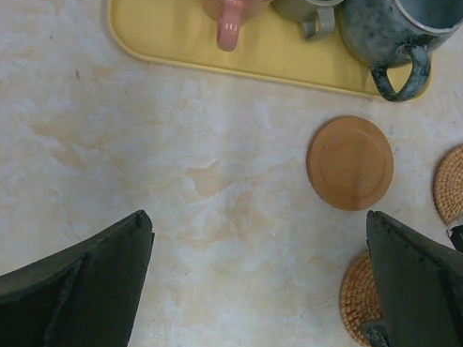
Is the yellow tray at (x=160, y=22) positioned to the left of the end effector? True or false?
true

Which direction, right or left, would a robot push the dark grey mug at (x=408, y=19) to get it to the yellow tray at (x=160, y=22)?
left

